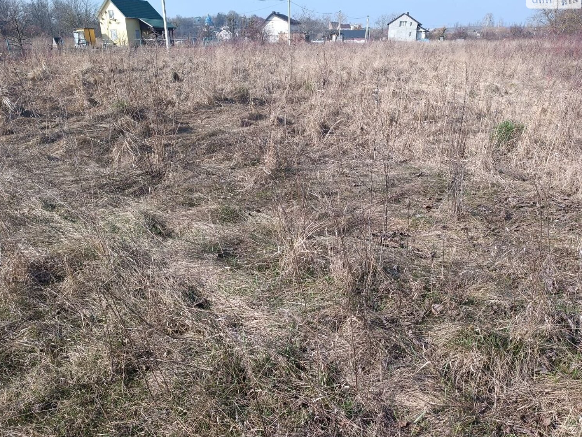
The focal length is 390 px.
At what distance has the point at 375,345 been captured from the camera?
202 centimetres

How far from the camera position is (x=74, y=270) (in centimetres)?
262

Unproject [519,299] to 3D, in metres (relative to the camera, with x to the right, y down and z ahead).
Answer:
(1.33, 0.47, 2.27)

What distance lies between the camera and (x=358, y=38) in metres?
51.3

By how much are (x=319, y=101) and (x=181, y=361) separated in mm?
5317

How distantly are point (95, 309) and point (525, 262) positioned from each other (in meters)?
2.71

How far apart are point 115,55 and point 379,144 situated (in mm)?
7132

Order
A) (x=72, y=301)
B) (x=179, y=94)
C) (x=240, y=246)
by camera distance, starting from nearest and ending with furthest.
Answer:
(x=72, y=301), (x=240, y=246), (x=179, y=94)

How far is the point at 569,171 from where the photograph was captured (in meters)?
3.90

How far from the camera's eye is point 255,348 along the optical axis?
2007mm

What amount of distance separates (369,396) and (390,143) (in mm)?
3876

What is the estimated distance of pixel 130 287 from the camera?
2.40 meters

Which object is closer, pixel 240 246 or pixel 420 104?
pixel 240 246

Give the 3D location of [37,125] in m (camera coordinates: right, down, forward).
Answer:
(-3.51, -1.28, 5.37)

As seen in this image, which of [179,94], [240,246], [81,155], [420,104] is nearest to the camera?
[240,246]

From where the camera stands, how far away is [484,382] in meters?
1.87

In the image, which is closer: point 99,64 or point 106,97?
point 106,97

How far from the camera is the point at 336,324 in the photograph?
2.19 m

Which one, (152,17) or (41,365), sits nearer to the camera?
(41,365)

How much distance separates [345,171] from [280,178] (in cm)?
77

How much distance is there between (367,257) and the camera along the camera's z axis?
2.46 m

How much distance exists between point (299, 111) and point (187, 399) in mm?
5305

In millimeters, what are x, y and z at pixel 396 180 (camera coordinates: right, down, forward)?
(1169, -421, 4315)
